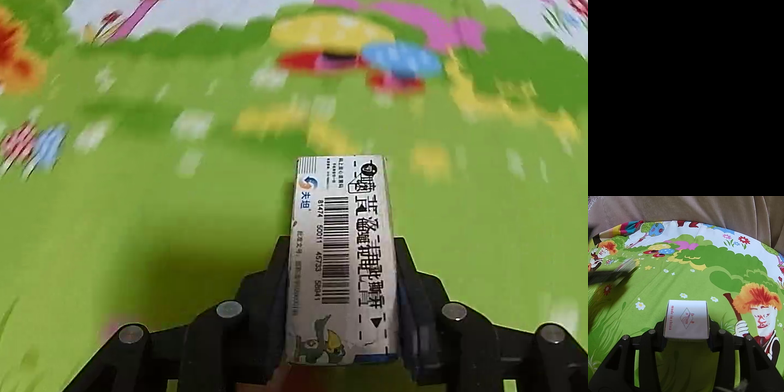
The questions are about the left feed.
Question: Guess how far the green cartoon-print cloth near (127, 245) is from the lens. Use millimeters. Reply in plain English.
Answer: Roughly 120 mm from the viewpoint.

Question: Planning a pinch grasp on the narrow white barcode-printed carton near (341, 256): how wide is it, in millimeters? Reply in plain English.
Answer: Somewhere near 32 mm.

